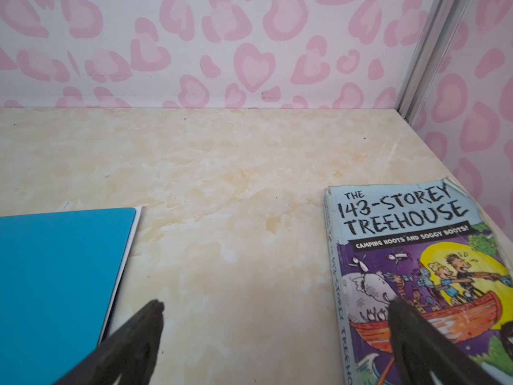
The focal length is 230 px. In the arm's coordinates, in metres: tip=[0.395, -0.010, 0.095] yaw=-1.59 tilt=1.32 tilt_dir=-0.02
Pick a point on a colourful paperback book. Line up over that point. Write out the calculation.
Colourful paperback book: pixel (412, 242)
Going straight down, the gripper lands at: (270, 367)
Gap right in the image ≈ 0.120 m
Gap up in the image ≈ 0.074 m
Image right, in the arm's axes = (cos(yaw), sin(yaw)) = (cos(-1.59), sin(-1.59)) = (-0.019, -1.000)
Image up, in the arm's axes = (-sin(yaw), cos(yaw)) = (1.000, -0.019)
Move = gap right × image right + gap up × image up = 0.120 × (-0.019, -1.000) + 0.074 × (1.000, -0.019) = (0.072, -0.121) m
Target = tip + move = (0.395, -0.010) + (0.072, -0.121) = (0.467, -0.131) m
Length of the move = √(0.072² + (-0.121)²) = 0.141 m
Already lined up (within 0.02 m)? 0.141 ≥ 0.02, so no
